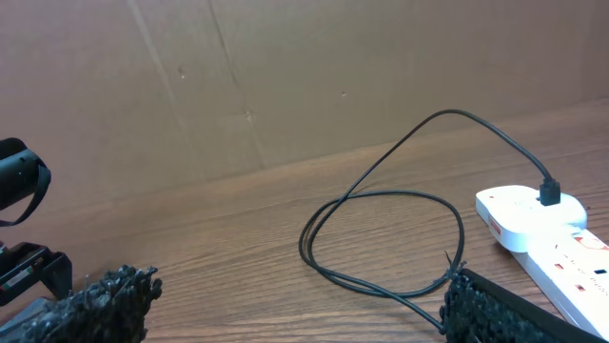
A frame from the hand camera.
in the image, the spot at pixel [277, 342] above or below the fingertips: below
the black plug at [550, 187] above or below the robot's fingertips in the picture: above
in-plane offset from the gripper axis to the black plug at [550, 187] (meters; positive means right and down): [0.212, 0.051]
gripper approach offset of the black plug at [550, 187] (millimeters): 162
